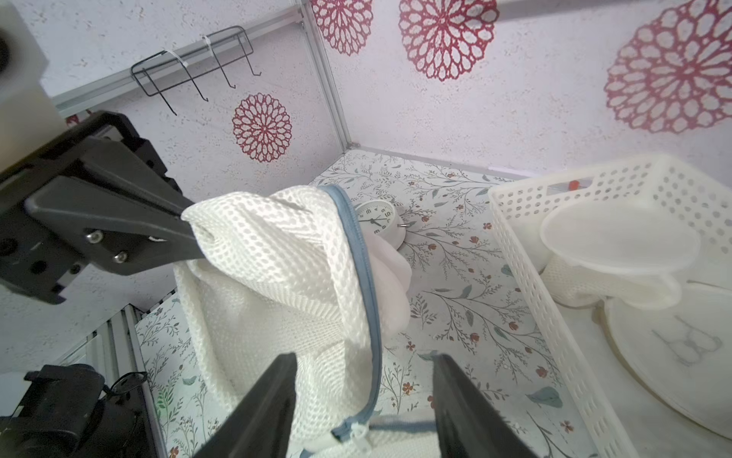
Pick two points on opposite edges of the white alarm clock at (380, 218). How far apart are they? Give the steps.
True size ≈ 11.4 cm
Opposite edges: (357, 206), (405, 232)
Size in the image = √((405 - 357)² + (232 - 206)²) = 55 px
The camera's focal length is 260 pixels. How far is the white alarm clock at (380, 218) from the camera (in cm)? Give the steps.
Depth = focal length × true size / size in the image = 260 × 11.4 / 55 = 53.9 cm
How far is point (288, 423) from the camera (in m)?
0.08
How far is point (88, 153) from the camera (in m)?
0.14
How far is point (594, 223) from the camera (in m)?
0.40
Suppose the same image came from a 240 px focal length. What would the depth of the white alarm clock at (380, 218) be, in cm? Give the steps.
Depth = focal length × true size / size in the image = 240 × 11.4 / 55 = 49.7 cm
